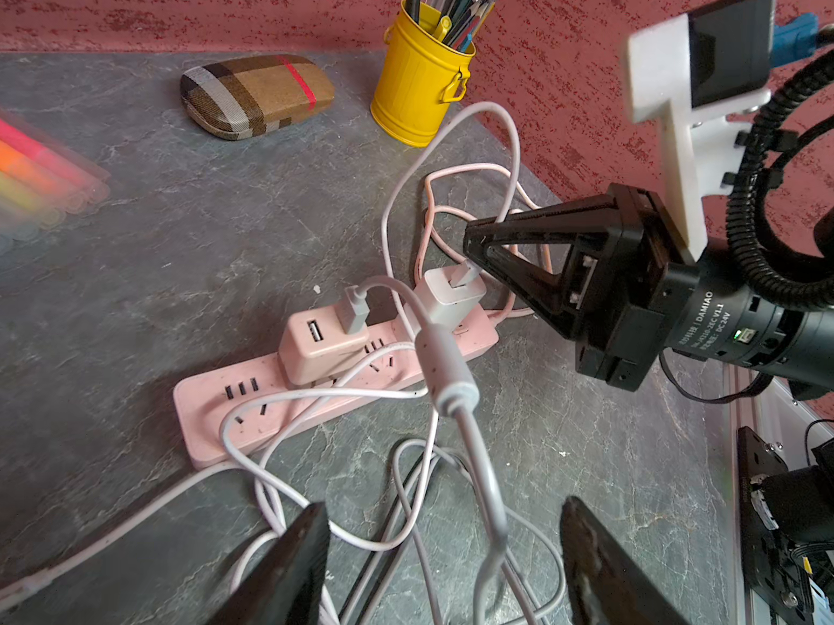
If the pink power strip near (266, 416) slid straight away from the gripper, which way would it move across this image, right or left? Left.
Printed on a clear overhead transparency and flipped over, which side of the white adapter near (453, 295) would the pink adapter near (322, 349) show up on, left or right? Right.
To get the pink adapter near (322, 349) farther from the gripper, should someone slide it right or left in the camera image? Left.
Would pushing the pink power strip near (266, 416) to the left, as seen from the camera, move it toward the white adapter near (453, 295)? No.
